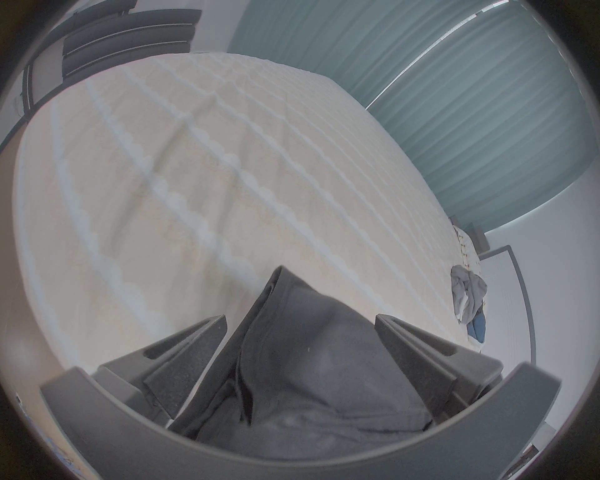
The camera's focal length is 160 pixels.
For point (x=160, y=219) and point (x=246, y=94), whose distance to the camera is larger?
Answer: point (x=246, y=94)
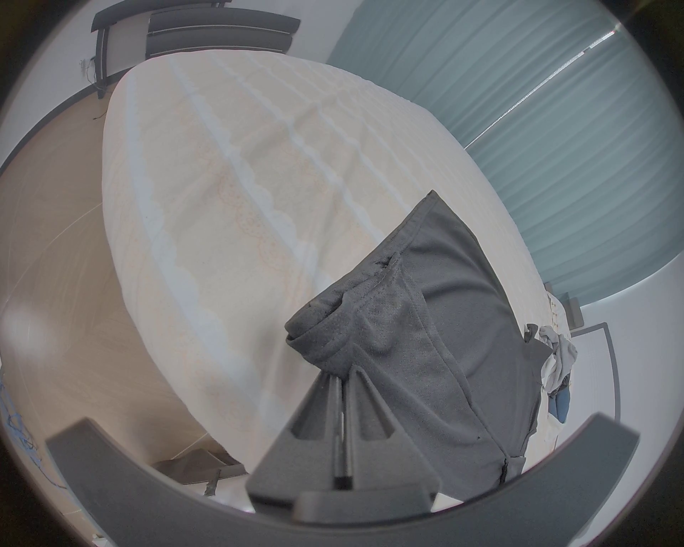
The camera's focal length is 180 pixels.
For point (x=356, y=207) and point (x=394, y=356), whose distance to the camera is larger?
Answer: point (x=356, y=207)
